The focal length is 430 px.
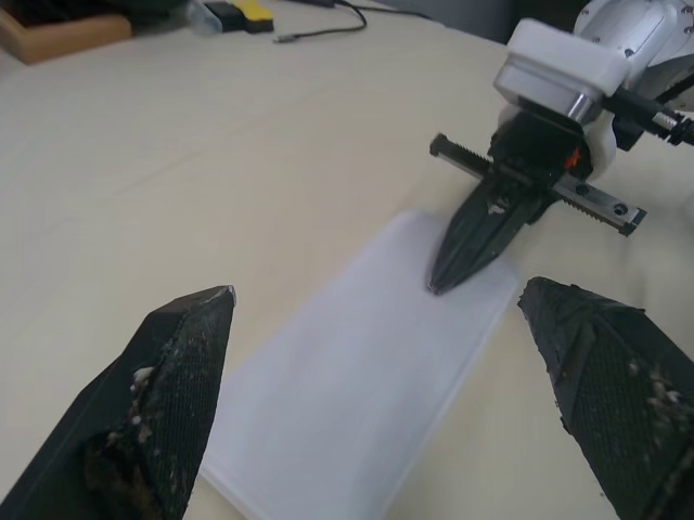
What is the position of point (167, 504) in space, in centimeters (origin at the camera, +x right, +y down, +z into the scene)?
(-2.6, 3.6, 6.3)

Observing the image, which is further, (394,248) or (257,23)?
(257,23)

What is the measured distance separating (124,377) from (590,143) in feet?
0.85

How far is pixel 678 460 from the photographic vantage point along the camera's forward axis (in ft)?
0.20

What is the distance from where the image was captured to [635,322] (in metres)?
0.07

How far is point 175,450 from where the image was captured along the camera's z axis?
0.07m

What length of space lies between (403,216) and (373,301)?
8.7cm

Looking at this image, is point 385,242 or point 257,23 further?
point 257,23

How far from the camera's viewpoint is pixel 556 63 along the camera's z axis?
187 mm

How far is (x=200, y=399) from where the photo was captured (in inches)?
3.03

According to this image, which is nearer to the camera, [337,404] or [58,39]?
[337,404]

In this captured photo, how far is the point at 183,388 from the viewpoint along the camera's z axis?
70 mm

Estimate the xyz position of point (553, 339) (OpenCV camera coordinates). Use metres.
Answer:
(0.042, 0.016, 0.087)

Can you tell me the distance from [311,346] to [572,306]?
0.17 m

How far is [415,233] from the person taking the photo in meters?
0.30

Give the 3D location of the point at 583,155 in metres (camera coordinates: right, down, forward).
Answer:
(0.138, -0.062, 0.247)

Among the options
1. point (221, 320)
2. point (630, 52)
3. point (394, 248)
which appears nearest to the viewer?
point (221, 320)

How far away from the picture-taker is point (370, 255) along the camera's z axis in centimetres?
28.5

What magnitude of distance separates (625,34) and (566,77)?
0.179ft

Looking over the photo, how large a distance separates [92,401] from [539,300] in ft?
0.28

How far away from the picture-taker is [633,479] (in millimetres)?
65

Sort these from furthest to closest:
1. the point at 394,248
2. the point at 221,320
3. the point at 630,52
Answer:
the point at 394,248
the point at 630,52
the point at 221,320

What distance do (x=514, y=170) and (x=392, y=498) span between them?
0.18 metres
